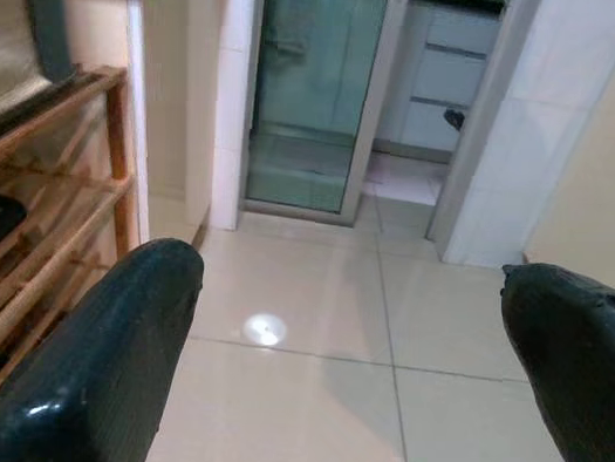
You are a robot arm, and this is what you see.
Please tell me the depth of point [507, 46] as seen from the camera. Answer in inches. 46.1 in
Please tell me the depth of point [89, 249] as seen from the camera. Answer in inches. 30.0 in
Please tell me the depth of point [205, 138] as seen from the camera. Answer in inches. 45.3 in
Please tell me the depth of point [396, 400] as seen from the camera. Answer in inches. 38.6 in
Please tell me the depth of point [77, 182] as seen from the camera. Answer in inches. 30.6 in
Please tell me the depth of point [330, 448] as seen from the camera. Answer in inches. 34.8 in
